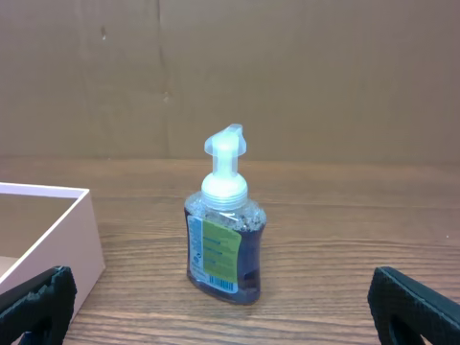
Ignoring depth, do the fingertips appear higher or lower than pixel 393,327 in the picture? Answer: The fingertips are higher in the picture.
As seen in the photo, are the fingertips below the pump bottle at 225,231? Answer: Yes.
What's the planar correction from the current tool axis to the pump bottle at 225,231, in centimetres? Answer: The gripper should go 0.6cm right and 9.2cm down.
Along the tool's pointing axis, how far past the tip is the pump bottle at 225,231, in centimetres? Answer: Close to 15.8cm.
